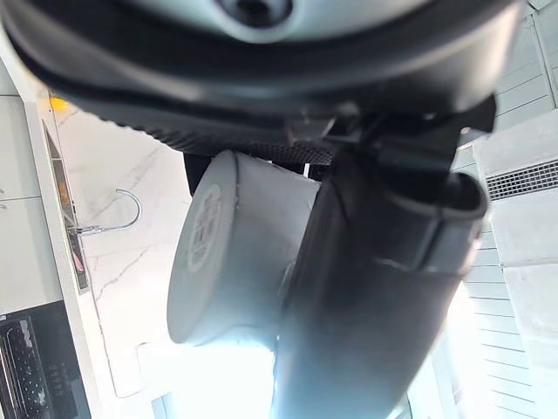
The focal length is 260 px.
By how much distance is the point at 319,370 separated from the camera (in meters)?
0.07

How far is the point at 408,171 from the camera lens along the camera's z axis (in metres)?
0.05

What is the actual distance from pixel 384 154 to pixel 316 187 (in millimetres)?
38

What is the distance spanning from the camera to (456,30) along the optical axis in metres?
0.04

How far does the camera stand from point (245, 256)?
0.239 feet

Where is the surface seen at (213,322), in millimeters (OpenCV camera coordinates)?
(-21, 28, 73)

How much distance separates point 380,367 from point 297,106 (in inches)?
2.41

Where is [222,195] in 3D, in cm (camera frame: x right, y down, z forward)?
(-2.1, -0.8, 8.1)

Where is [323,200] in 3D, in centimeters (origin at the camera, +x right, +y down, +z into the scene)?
(0.7, -0.5, 6.1)

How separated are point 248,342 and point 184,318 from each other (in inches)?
0.89

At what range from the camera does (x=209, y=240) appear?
0.262 ft

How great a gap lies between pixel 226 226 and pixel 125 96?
0.121 ft

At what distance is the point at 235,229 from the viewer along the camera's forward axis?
7.2 centimetres

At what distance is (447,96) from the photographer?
0.165 ft

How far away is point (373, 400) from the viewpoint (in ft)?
0.22

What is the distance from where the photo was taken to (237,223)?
0.07 m

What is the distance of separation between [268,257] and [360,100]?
0.05 metres

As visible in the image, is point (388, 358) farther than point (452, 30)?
Yes

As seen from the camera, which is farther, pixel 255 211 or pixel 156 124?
pixel 255 211

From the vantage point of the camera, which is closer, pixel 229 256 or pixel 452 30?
pixel 452 30

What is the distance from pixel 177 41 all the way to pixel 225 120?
0.01 metres
